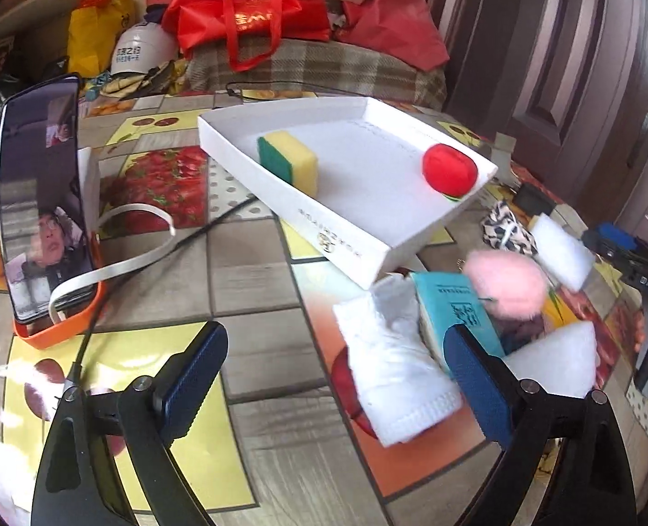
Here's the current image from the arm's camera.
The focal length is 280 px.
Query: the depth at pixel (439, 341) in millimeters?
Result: 136
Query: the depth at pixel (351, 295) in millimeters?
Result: 182
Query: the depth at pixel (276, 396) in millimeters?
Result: 128
